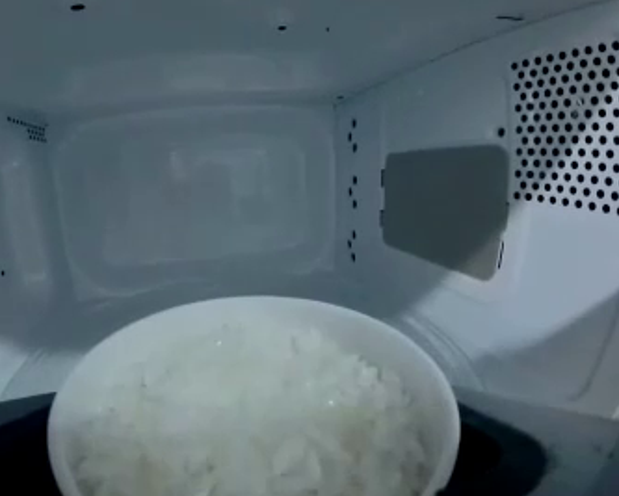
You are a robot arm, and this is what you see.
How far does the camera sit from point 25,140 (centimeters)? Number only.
15.0
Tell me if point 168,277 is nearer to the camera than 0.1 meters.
No.
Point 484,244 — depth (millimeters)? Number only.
149
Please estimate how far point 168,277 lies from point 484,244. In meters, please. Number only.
0.256
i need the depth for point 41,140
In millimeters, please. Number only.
167
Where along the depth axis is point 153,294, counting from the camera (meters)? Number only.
0.238
